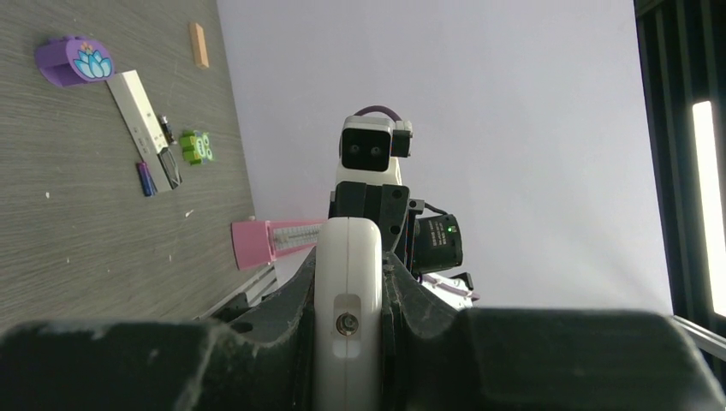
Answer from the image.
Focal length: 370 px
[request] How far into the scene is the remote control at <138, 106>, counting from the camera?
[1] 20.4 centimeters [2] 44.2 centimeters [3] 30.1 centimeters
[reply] 2
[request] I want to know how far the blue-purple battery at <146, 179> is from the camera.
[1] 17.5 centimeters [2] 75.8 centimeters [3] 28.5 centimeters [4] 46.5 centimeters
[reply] 4
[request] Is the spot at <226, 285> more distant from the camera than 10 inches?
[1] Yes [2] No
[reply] 1
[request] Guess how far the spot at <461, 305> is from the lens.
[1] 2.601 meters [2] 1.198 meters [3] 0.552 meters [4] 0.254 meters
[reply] 3
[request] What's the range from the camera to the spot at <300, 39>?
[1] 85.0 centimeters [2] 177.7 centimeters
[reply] 1
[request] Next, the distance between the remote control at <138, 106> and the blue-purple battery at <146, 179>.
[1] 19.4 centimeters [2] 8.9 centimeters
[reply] 2
